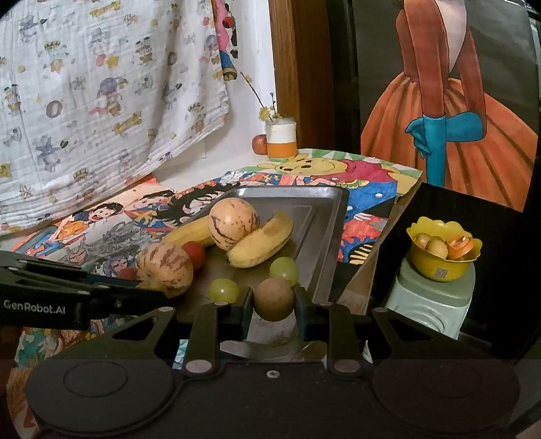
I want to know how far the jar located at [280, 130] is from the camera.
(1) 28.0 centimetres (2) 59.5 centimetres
(2) 59.5 centimetres
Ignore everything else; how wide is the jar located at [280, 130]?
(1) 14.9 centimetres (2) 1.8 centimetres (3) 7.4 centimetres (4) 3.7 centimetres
(3) 7.4 centimetres
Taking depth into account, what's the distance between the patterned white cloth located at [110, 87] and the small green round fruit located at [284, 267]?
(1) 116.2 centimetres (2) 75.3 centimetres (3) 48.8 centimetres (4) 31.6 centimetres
(3) 48.8 centimetres
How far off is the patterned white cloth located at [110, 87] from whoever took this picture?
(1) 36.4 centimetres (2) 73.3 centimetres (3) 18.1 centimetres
(1) 36.4 centimetres
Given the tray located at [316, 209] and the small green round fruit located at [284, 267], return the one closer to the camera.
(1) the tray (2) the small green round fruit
(2) the small green round fruit
